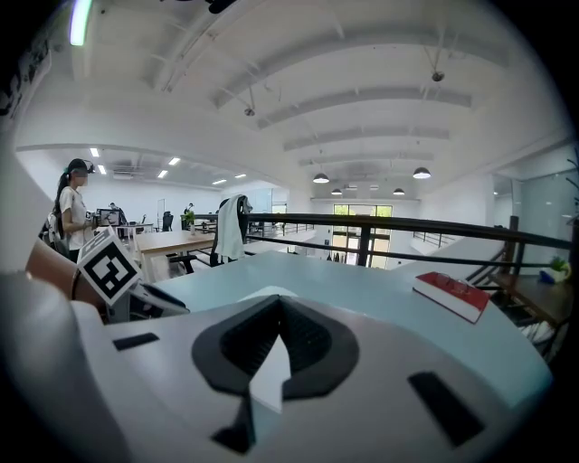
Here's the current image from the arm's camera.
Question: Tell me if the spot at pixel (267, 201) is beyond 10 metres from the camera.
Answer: no

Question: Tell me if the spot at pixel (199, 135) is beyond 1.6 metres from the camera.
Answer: yes

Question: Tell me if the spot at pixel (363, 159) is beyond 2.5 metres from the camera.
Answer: yes

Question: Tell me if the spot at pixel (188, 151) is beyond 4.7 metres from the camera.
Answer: no

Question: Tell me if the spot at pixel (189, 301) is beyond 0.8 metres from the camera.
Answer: no

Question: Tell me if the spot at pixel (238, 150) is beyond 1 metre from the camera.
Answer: yes

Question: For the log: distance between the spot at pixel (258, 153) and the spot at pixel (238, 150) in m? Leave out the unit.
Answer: 0.75

